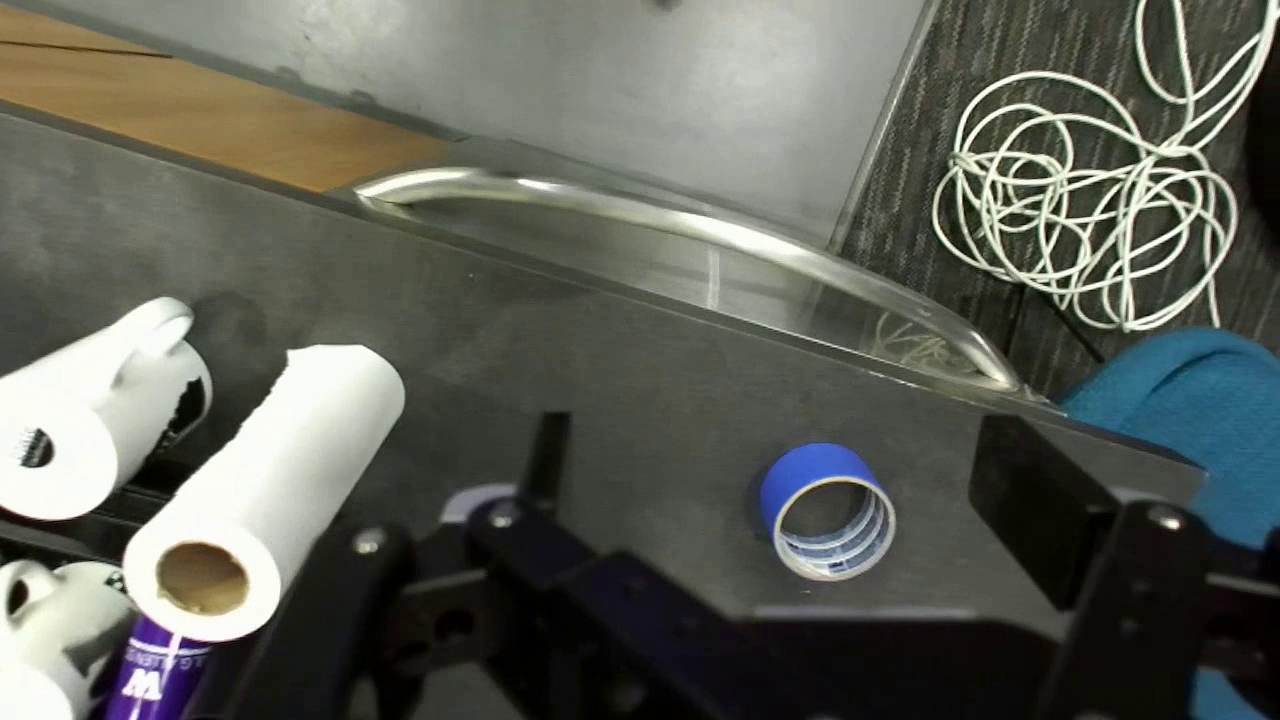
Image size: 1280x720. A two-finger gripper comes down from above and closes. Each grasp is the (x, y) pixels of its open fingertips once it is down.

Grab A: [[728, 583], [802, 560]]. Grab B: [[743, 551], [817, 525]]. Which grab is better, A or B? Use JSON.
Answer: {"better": "B", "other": "finger_hits_object"}

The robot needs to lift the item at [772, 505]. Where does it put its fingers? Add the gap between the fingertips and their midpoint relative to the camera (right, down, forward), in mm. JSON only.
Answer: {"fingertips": [[782, 452], [896, 483]], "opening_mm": 88, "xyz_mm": [143, 77, 524]}

